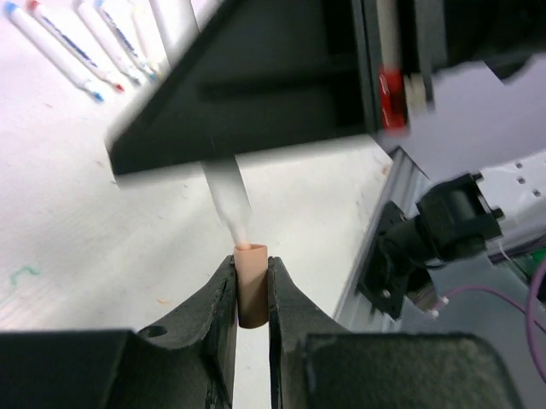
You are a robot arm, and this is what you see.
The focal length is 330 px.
**Question:** In this picture, how far from the camera is the short peach-orange pen cap at (252,290) (centimetres)?
**Answer:** 12.6

**Question:** How much farther from the viewer is the surface at (441,326) than the table at (111,247) (centimetres)?
**Answer:** 20.9

**Question:** How far does the camera sit from the surface at (212,158) (centimetres)?
**Answer:** 10.5

**Question:** how far between the table at (111,247) and the surface at (284,192)
I need it in centimetres.
**Answer:** 21.2

**Question:** What depth would a depth sensor at the camera report for the surface at (264,270) (centimetres)?
**Answer:** 12.7

**Question:** which of the surface at (169,295) and the surface at (180,108) does the camera see from farther away
**Answer:** surface at (169,295)

**Question:** depth of the surface at (284,192)
I need it in centimetres.
**Answer:** 41.1

